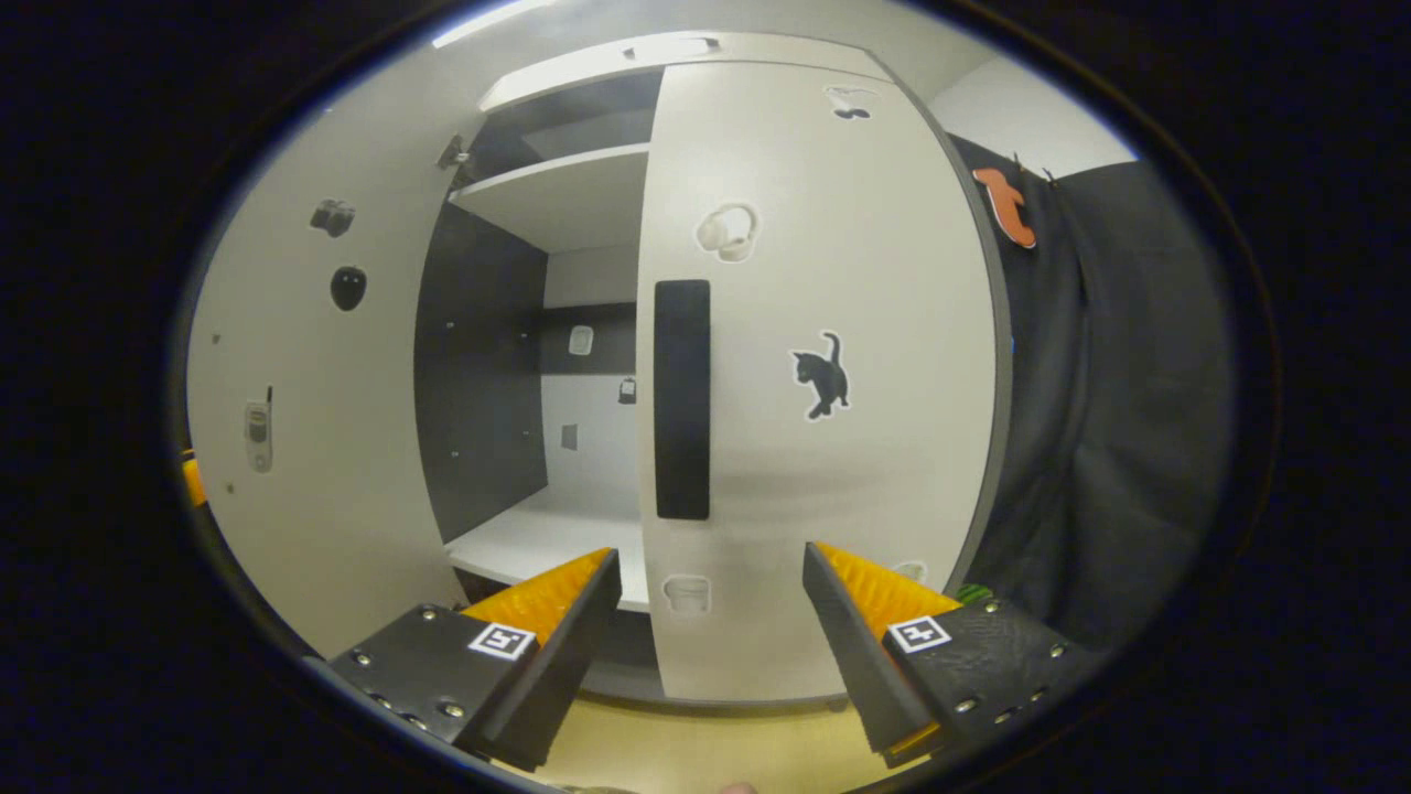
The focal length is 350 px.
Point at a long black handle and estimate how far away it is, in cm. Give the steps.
Pixel: (684, 296)
Edge pixels: (654, 400), (709, 400)
Size in the image = 709 - 654 = 55 px
True size: about 2.8 cm
Distance from the camera = focal length * true size / size in the image = 350 * 2.8 / 55 = 17.8 cm
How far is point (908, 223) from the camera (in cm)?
17.9
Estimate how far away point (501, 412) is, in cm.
38.6
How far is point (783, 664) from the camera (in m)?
0.23
